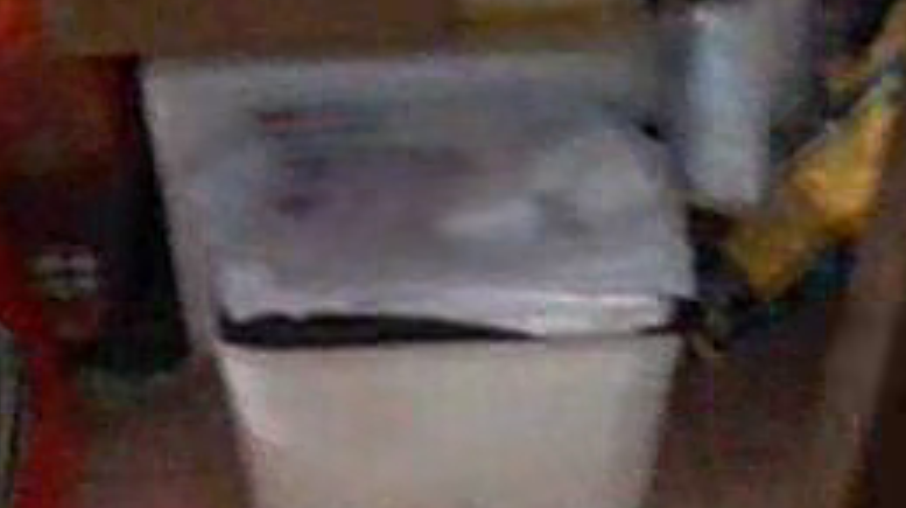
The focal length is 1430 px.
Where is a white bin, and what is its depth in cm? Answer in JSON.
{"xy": [453, 436], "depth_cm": 98.2}
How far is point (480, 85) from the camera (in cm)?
103.4
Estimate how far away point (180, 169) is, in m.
1.099
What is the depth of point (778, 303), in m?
1.116
